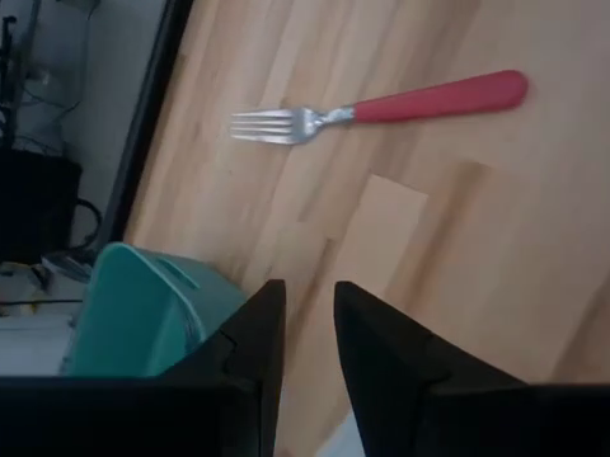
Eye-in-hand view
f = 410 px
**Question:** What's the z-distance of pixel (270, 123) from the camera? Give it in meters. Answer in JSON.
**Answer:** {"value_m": 0.321}

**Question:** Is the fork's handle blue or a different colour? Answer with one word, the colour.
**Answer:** Red

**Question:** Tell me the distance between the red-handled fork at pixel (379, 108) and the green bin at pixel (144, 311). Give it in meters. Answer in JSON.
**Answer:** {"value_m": 0.263}

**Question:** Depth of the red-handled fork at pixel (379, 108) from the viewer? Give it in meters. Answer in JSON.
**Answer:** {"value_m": 0.264}

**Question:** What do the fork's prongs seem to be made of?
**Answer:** Shiny metal

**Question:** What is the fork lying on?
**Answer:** The fork is lying on a wooden surface.

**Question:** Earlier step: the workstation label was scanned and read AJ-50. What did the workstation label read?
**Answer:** AJ-50

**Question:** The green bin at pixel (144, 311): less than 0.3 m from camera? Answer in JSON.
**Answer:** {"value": false}

